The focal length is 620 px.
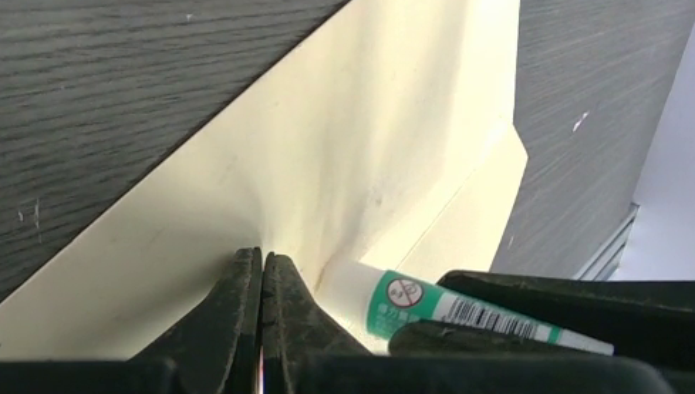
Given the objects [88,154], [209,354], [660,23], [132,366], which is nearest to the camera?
[132,366]

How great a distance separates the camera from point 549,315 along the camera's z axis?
0.169 meters

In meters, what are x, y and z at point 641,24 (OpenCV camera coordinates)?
(0.185, -0.110, 0.415)

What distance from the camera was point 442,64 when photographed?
202mm

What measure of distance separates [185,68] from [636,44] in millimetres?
380

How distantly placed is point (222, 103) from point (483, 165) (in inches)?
6.40

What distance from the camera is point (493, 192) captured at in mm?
289

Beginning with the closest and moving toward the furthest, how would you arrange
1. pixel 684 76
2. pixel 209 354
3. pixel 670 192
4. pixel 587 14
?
pixel 209 354
pixel 587 14
pixel 684 76
pixel 670 192

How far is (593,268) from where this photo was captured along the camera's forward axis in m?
0.595

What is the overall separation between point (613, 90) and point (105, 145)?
375 millimetres

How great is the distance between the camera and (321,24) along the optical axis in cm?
14.4

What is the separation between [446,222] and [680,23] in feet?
1.250

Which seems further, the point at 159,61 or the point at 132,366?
the point at 159,61

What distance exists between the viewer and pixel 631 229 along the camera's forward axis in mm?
700

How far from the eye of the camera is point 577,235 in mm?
485

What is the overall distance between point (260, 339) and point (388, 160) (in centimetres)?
10.8

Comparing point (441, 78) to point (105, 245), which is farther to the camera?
point (441, 78)

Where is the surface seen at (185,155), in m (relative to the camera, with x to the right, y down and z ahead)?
(-0.033, -0.008, 0.122)

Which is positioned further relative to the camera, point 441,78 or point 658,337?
point 441,78

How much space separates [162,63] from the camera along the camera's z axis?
0.358ft

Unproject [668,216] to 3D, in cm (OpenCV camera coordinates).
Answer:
(32.6, 2.0, 67.4)

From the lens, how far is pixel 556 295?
0.547 feet

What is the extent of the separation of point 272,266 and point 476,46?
12.6 centimetres
